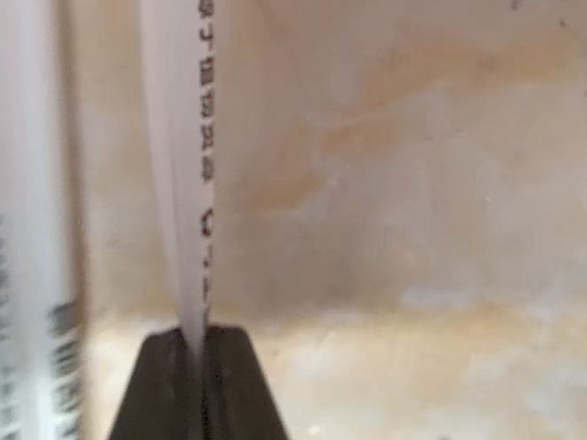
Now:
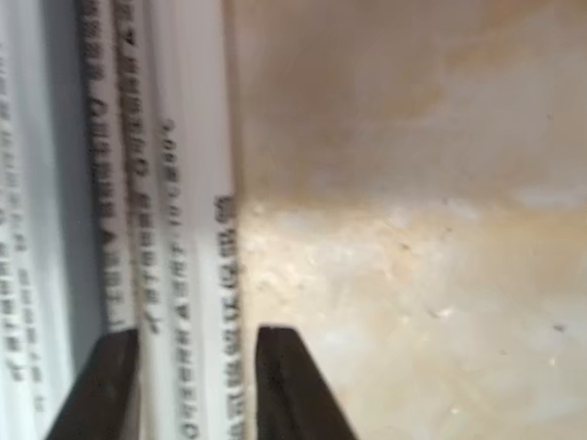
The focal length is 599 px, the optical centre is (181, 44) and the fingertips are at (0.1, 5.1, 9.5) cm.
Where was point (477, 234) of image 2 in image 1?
[357, 339]
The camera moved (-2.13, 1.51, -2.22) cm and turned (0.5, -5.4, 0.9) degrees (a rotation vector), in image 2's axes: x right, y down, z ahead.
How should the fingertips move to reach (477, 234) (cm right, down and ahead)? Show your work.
Same point in image 1: (357, 339)
Lens distortion: small
With the camera's turn undone = (357, 339) rotated by (-0.5, 5.4, -0.9) degrees = (426, 352)
Parallax in y = 352 - 234 = 118 px
Pixels from centre = 352 - 44 = 308 px
Depth = (focal length * move down - pixels from centre * move ahead) / parallax = (599 * 1.51 - 308 * (-2.22)) / 118 = (904.49 - (-683.76)) / 118 = 1588.25 / 118 = 13.5 cm
Right of the camera ~ 6.7 cm
Down from the camera ~ 4.0 cm
Offset = (right, down, depth) - fingertips = (6.7, 4.0, 13.5) - (0.1, 5.1, 9.5) = (6.6, -1.1, 4.0) cm
Between the fingers? no
